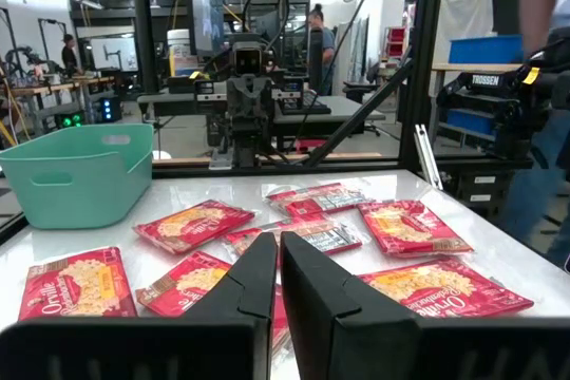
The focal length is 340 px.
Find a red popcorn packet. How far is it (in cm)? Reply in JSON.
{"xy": [77, 285], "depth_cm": 36.8}
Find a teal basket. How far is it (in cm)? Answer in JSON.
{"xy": [77, 172], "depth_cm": 47.6}
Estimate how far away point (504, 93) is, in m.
0.711
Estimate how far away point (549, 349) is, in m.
0.035
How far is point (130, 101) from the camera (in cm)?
556.6
